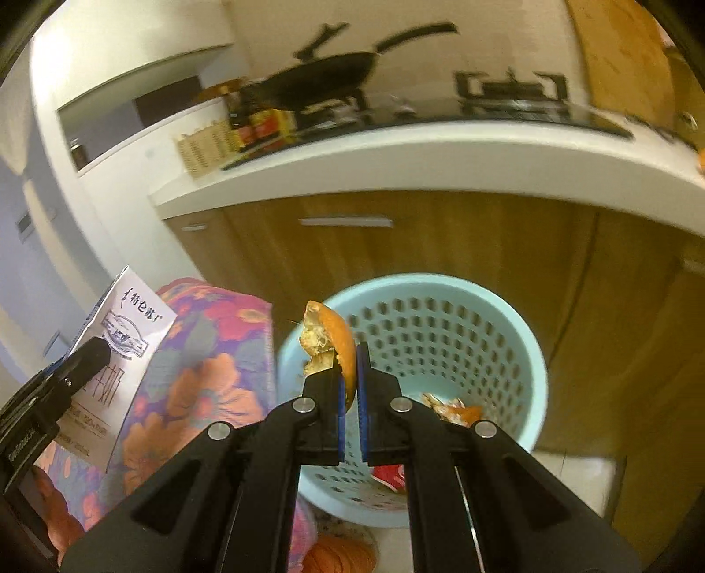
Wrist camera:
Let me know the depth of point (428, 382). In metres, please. I'd say 0.418 m.
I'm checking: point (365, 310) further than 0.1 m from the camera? Yep.
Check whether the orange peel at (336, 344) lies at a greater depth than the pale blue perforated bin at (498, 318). Nope.
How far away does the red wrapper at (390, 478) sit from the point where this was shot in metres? The camera is 0.301 m from the red wrapper at (390, 478).
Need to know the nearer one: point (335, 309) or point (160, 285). Point (335, 309) is closest.
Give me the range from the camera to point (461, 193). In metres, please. About 0.241 m.
